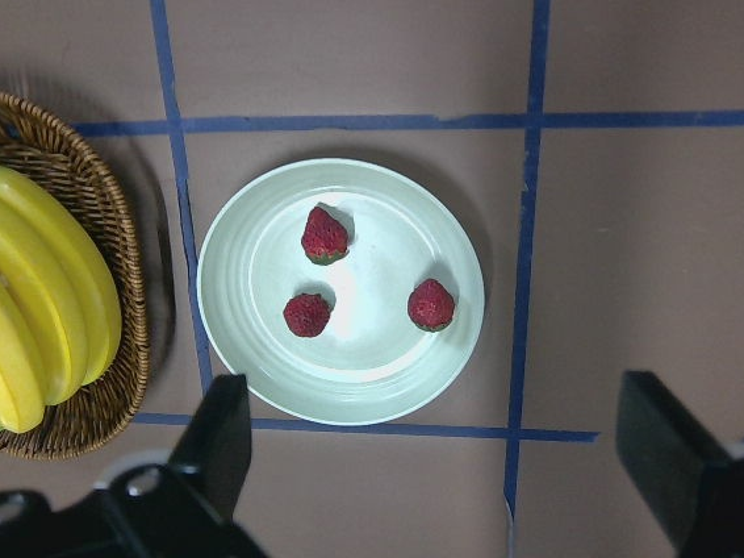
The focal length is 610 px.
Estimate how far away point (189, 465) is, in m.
0.108
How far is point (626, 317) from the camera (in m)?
0.427
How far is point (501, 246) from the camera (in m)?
0.420
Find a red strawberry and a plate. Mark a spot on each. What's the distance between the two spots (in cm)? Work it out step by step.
Red strawberry: pixel (431, 304), depth ≈ 40.4 cm
Plate: pixel (372, 367), depth ≈ 45.0 cm
Offset in the image plane ≈ 6.5 cm
Depth offset = 45.0 - 40.4 = 4.6 cm
Straight-line distance = sqrt(offset in the image plane^2 + depth offset^2) = sqrt(6.5^2 + 4.6^2) = 8.0 cm
